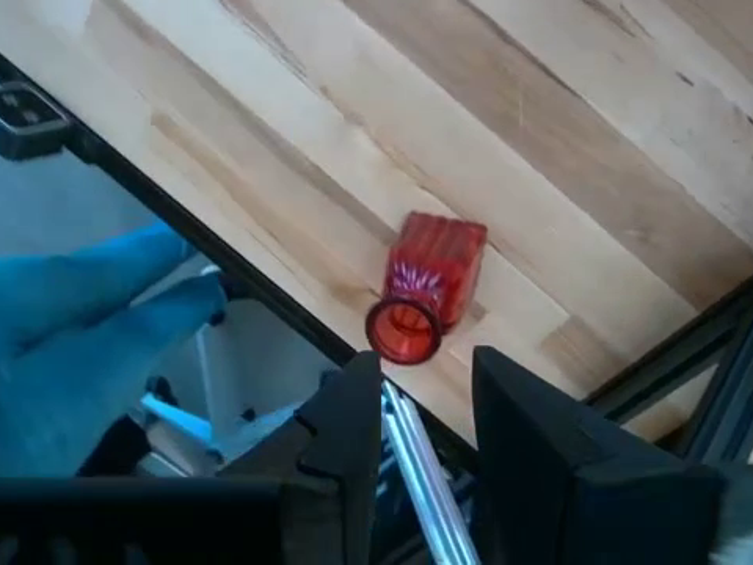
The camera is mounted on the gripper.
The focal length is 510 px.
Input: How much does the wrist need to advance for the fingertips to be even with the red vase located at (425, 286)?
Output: 148 millimeters
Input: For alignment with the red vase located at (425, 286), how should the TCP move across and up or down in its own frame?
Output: right by 13 millimeters; down by 38 millimeters
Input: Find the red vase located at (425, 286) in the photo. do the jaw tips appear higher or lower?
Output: lower
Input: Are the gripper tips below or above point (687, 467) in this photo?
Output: above
